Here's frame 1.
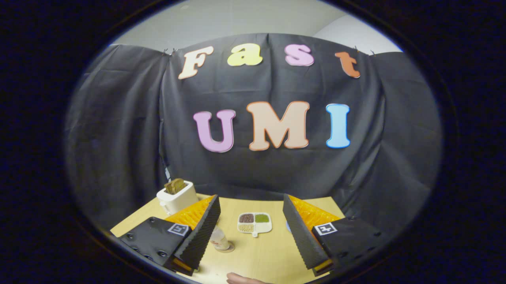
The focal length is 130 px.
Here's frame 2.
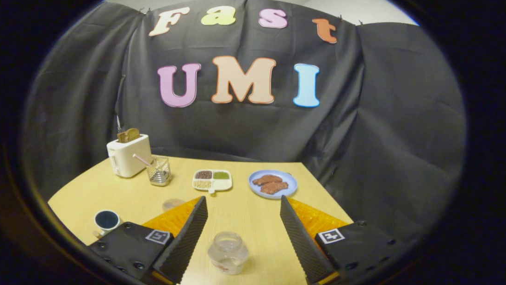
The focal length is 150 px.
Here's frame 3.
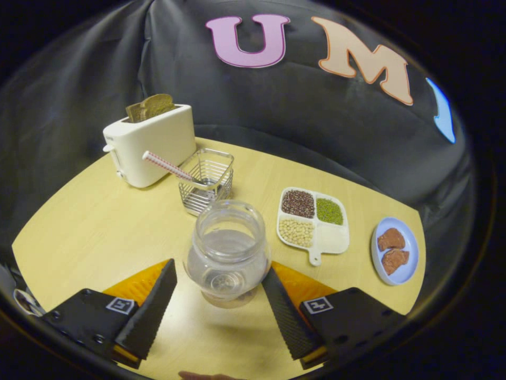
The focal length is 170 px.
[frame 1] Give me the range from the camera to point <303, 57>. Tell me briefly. Approximately 0.570 meters.
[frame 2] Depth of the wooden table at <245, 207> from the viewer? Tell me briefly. 0.421 meters, roughly.
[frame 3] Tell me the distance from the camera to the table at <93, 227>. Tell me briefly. The camera is 0.231 meters from the table at <93, 227>.
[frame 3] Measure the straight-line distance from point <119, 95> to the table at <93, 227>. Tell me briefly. It's about 0.742 meters.
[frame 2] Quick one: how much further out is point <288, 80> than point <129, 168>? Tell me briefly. Something like 0.293 meters.
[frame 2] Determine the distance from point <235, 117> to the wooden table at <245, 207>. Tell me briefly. 0.572 meters or so.
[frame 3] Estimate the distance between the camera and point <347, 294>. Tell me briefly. It's 0.072 meters away.
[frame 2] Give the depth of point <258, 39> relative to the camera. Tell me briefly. About 0.679 meters.
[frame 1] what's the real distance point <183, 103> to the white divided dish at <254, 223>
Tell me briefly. I'd say 1.003 meters.
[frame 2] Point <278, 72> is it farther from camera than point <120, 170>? yes
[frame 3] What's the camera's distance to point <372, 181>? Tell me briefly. It's about 0.525 meters away.
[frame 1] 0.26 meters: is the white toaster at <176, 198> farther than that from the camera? yes
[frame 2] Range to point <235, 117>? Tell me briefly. Around 0.833 meters.
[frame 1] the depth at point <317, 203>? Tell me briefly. Depth: 0.591 meters.
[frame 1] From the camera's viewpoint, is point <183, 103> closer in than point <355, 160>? no
